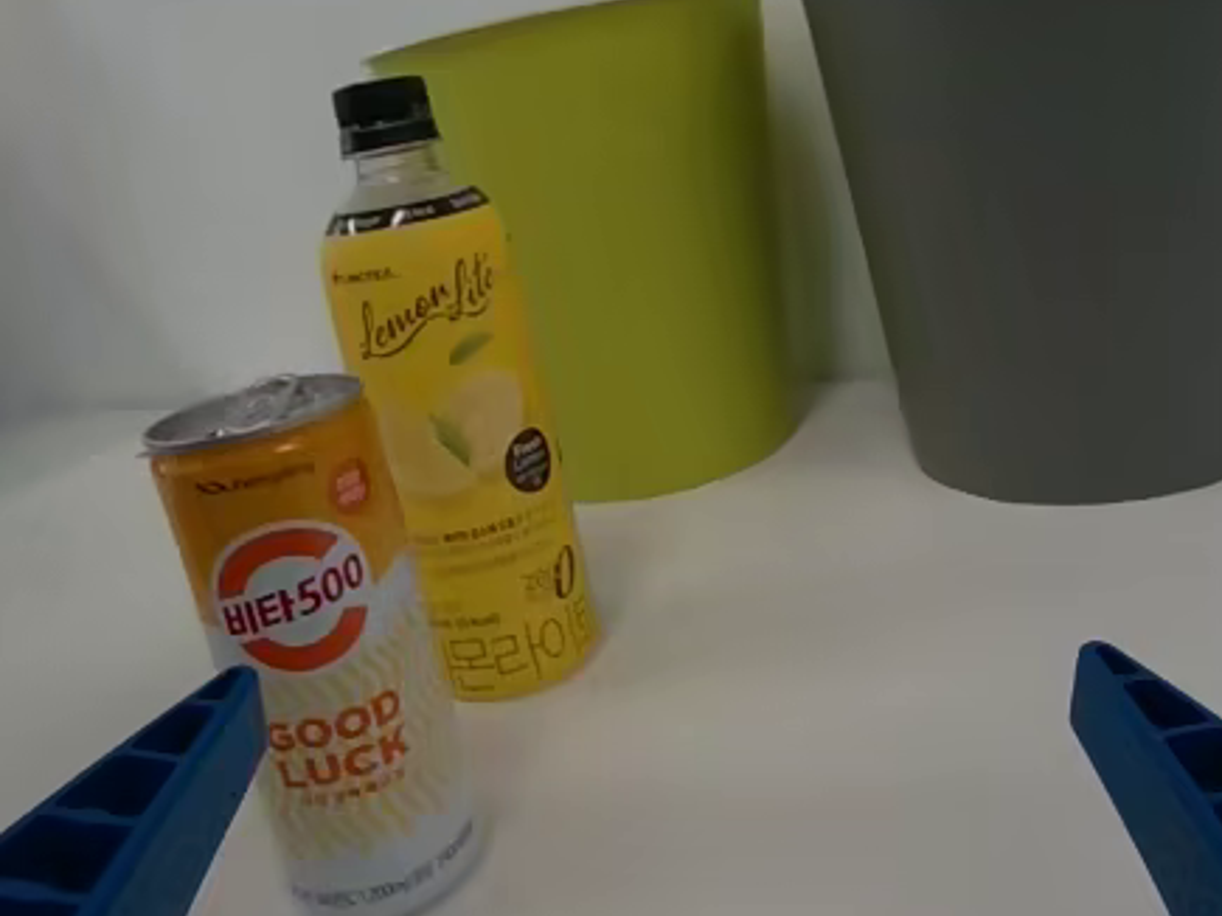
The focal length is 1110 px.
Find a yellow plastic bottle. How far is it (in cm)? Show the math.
Pixel: (453, 406)
Edge pixels: (365, 81), (532, 691)
Size in pixels = sqrt((532 - 365)**2 + (691 - 81)**2) = 632 px
True size ~ 20.5 cm
Depth = focal length * true size / size in pixels = 1110 * 20.5 / 632 = 36.0 cm
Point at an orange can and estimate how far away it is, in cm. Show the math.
Pixel: (330, 661)
Edge pixels: (244, 389), (417, 909)
Size in pixels = sqrt((417 - 244)**2 + (909 - 389)**2) = 548 px
True size ~ 13.6 cm
Depth = focal length * true size / size in pixels = 1110 * 13.6 / 548 = 27.5 cm
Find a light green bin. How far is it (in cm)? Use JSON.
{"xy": [630, 240], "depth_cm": 49.2}
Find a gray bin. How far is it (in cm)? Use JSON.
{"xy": [1080, 198], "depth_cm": 39.5}
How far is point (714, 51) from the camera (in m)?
0.489
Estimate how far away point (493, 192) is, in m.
0.487
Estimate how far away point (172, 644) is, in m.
0.466
